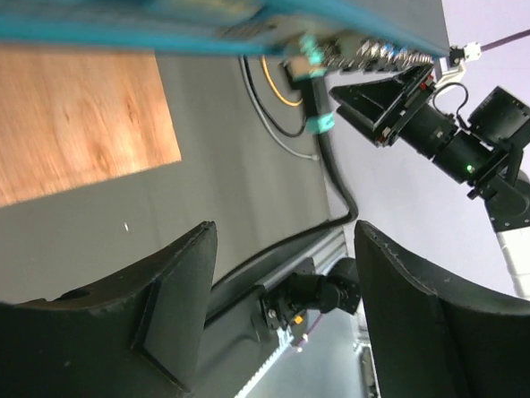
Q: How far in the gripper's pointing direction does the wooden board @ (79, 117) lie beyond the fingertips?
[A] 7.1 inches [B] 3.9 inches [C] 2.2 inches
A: [A] 7.1 inches
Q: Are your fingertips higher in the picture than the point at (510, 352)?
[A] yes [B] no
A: [A] yes
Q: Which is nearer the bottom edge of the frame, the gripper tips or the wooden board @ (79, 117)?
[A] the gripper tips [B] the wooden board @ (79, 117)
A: [A] the gripper tips
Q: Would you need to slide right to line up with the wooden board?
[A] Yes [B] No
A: [B] No
